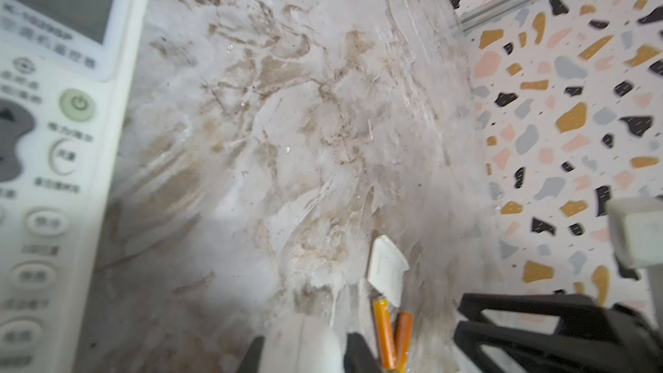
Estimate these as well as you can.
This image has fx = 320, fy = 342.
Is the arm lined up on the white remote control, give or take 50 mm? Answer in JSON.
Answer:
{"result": false}
